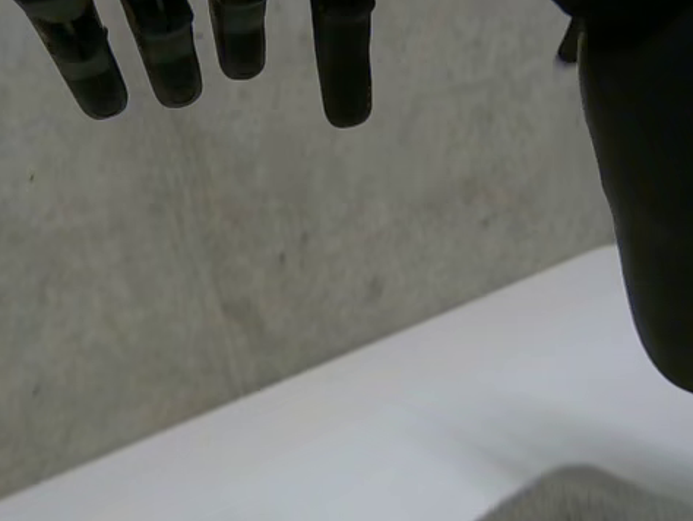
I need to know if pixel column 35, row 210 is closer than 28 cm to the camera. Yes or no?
No.
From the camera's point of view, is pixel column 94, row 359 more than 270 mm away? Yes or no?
Yes.
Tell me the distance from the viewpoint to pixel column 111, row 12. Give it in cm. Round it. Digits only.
61
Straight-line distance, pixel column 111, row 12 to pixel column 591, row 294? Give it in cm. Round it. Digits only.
66
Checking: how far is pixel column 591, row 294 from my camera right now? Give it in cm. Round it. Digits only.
75
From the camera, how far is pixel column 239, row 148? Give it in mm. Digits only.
688
